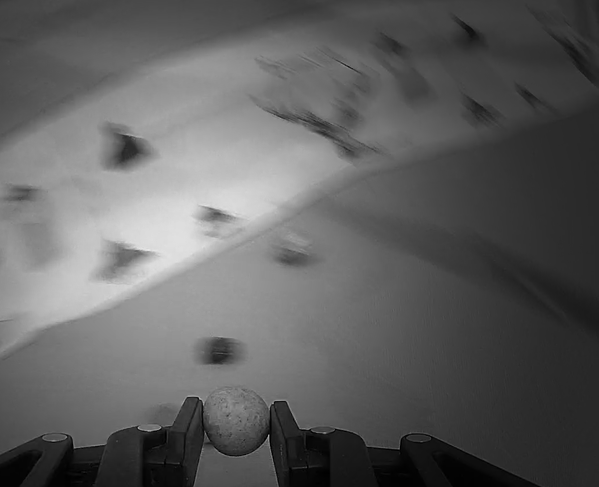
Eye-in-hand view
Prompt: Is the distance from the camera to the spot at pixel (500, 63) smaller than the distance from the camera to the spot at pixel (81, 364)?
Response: no

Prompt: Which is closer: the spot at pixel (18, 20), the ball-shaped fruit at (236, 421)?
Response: the ball-shaped fruit at (236, 421)

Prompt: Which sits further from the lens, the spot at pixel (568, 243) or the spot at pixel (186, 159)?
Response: the spot at pixel (186, 159)

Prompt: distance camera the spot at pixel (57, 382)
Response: 38.0cm

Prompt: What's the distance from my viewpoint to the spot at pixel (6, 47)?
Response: 48.0cm

